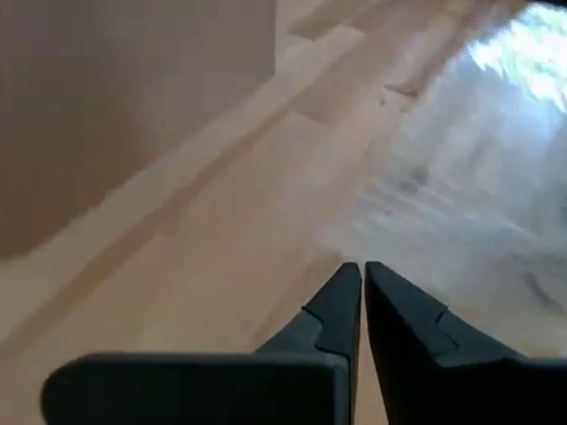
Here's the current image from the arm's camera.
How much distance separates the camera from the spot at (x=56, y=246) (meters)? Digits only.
0.253
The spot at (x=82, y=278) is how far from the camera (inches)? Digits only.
9.4
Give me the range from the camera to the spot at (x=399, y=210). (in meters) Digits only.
0.267
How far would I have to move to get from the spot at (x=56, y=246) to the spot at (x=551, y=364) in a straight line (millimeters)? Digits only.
277
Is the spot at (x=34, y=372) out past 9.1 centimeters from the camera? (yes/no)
yes
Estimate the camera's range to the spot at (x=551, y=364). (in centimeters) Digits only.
3.3
